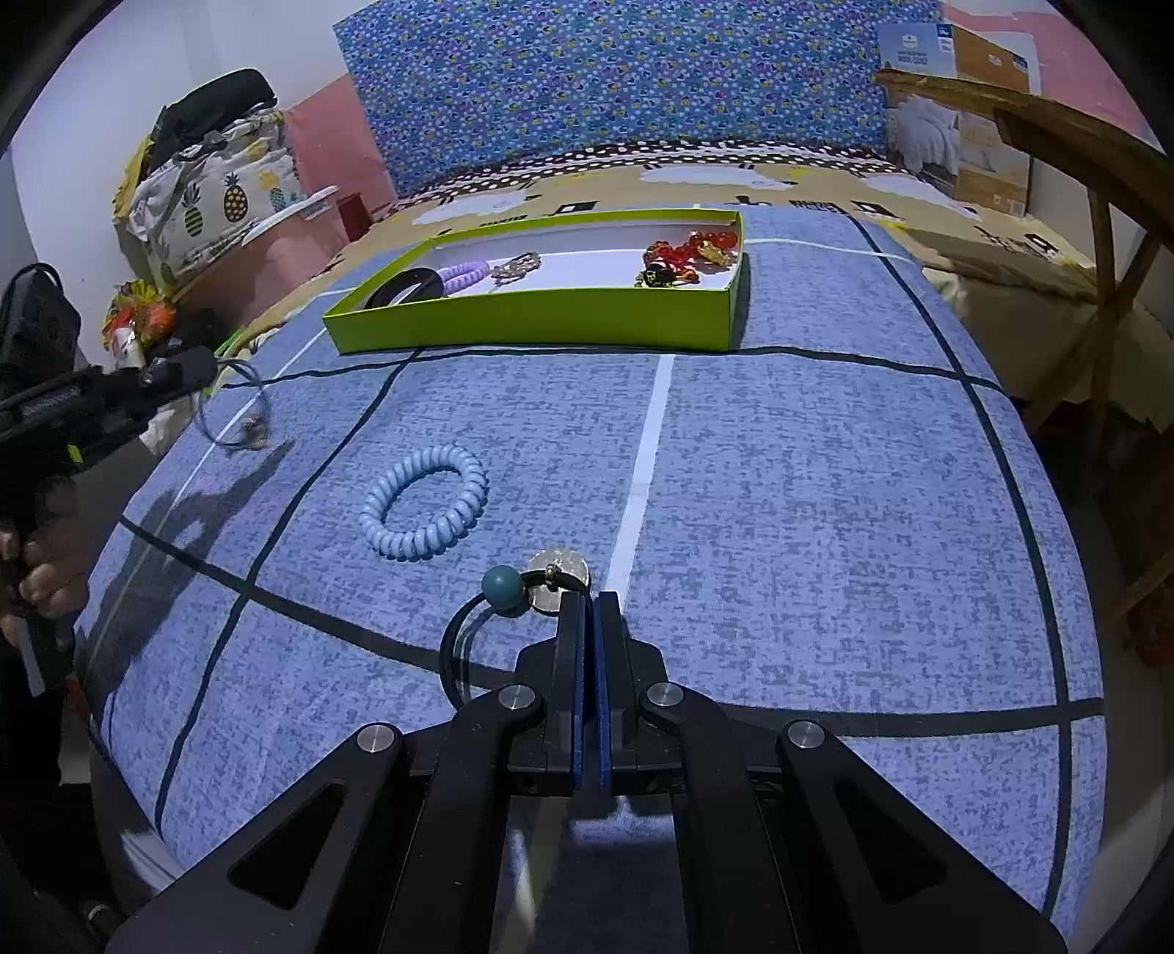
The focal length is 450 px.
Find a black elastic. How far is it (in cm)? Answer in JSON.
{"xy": [430, 286], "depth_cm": 29.1}
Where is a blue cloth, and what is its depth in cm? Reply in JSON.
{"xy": [829, 459], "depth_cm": 14.9}
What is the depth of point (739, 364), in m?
0.193
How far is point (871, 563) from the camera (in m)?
0.120
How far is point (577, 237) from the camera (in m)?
0.321
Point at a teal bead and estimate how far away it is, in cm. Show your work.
Position in the image: (503, 588)
Endpoints: (495, 566), (510, 609)
Span in pixels = sqrt((510 - 495)^2 + (609 - 566)^2) = 46 px
True span: about 1.4 cm
Distance = focal length * true span / span in pixels = 450 * 1.4 / 46 = 13.7 cm
